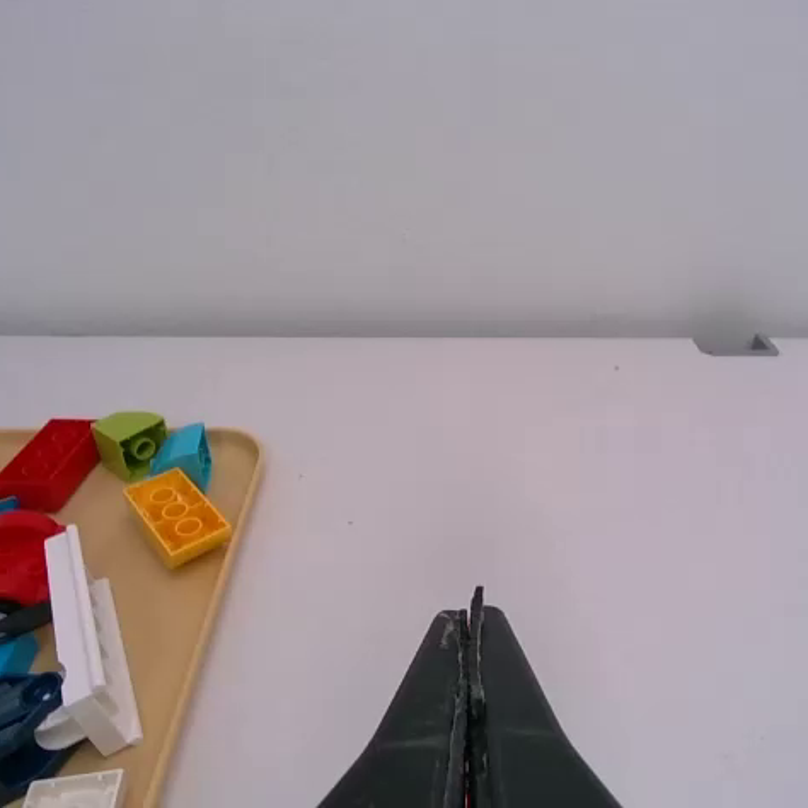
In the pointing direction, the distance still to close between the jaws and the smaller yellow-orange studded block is 21.9 cm.
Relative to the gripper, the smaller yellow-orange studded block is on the left.
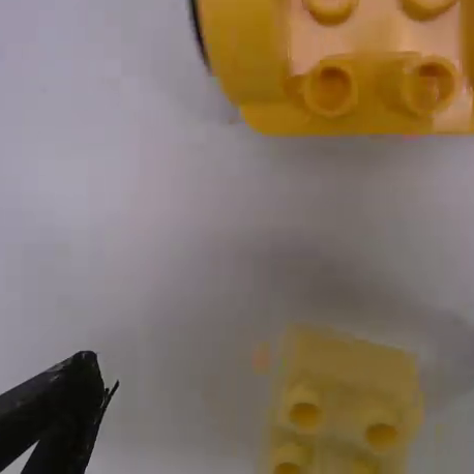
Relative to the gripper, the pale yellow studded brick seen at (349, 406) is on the right.
